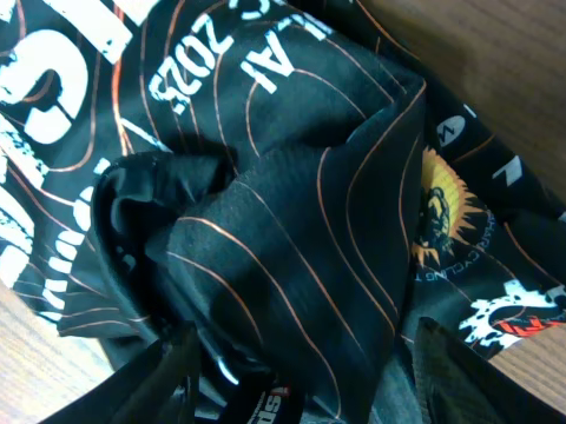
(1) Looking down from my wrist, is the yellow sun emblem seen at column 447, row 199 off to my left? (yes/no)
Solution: No
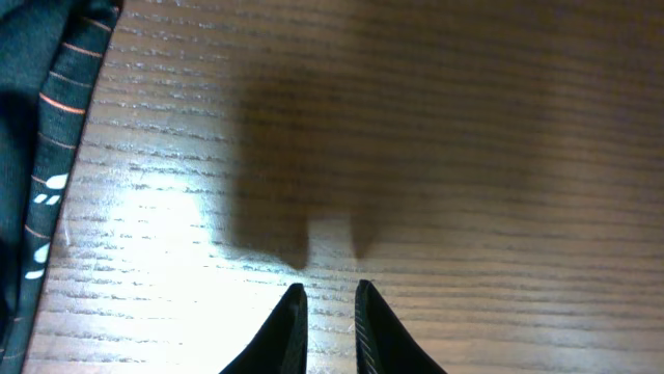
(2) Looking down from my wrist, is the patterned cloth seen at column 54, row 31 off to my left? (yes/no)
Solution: Yes
